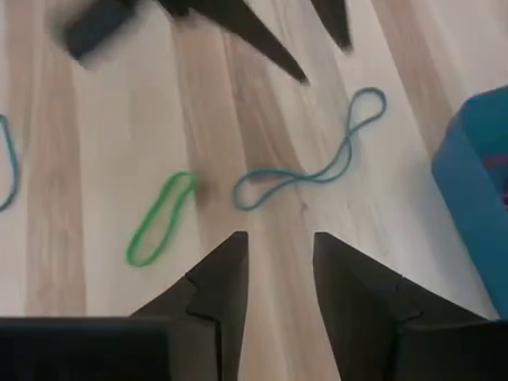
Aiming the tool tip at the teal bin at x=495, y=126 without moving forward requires 15 cm right and 1 cm up.
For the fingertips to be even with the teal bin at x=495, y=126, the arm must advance 14 cm.
